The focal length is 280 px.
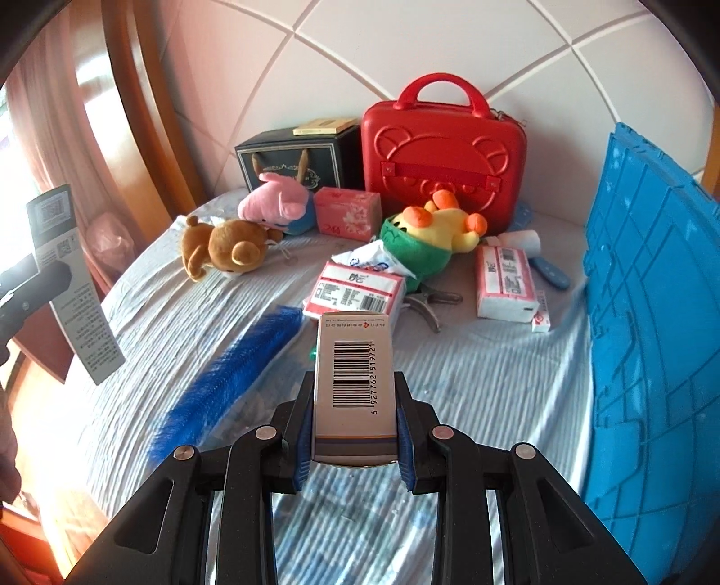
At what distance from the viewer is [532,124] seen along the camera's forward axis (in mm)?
394

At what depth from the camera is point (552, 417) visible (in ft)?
0.852

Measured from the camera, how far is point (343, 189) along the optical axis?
1.549 feet

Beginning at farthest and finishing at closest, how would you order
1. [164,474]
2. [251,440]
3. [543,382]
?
1. [543,382]
2. [251,440]
3. [164,474]

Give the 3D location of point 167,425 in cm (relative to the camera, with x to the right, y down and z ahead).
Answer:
(-24.1, 15.3, 27.0)

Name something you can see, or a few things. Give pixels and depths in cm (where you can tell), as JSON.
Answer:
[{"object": "small slim carton", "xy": [353, 383], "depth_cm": 9.1}, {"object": "glossy red hard-shell case", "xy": [443, 153], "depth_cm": 38.1}, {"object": "brown plush bear", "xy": [225, 250], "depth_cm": 40.3}, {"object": "blue plastic crate", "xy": [653, 338]}, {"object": "bristly blue feather", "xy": [234, 365], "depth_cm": 32.8}, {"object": "black gift bag", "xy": [293, 158], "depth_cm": 49.2}]

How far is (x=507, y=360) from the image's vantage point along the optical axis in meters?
0.320

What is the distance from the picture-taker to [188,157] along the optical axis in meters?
0.651

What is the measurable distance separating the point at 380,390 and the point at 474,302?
13.60 inches

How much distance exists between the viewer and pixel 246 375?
333mm

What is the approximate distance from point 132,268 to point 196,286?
316 mm

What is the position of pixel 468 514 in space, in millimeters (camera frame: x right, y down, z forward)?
(25, 46, 44)

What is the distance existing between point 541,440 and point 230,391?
39.1cm

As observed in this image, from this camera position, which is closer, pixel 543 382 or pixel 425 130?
pixel 543 382

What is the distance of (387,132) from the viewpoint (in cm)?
38.8

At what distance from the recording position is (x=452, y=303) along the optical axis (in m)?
0.390

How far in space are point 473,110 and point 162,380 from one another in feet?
2.189

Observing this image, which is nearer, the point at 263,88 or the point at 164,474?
the point at 164,474
